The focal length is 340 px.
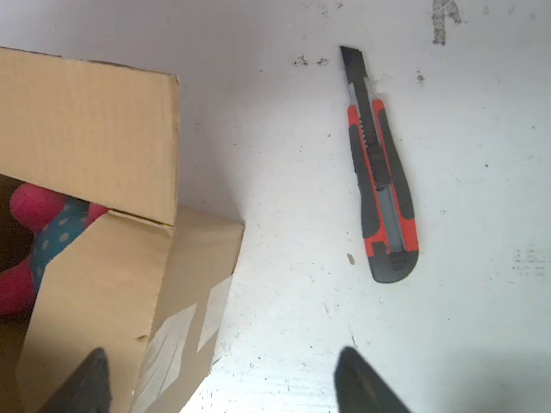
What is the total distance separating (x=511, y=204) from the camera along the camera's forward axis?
0.30 m

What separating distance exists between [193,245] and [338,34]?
238 mm

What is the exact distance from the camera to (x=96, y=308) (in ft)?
0.53

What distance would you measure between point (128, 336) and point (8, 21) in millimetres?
441

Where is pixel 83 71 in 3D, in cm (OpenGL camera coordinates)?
(-8.8, 5.8, -14.0)

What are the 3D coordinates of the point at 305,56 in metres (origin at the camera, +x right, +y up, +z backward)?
(0.027, 0.136, -0.321)

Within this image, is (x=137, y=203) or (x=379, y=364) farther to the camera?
(x=379, y=364)

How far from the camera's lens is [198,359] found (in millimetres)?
263

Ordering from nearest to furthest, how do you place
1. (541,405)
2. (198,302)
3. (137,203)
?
(137,203)
(198,302)
(541,405)

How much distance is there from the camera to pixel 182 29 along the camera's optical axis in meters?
0.34

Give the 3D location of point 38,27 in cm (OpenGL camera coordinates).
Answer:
(-29.3, 20.7, -36.3)

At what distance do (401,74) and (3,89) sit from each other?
0.986ft

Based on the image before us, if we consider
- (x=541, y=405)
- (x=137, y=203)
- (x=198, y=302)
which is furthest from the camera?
(x=541, y=405)

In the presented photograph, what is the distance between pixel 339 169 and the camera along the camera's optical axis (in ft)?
1.03

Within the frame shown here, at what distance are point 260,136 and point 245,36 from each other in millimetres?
99

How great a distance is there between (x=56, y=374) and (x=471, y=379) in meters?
0.29

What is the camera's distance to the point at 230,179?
32.5 centimetres

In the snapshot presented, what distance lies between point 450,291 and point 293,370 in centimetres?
14.1

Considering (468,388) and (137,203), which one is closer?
(137,203)

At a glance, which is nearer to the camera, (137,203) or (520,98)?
(137,203)

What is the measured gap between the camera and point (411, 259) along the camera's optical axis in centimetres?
28.8

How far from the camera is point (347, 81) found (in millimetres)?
316

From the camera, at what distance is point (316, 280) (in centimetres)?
31.2
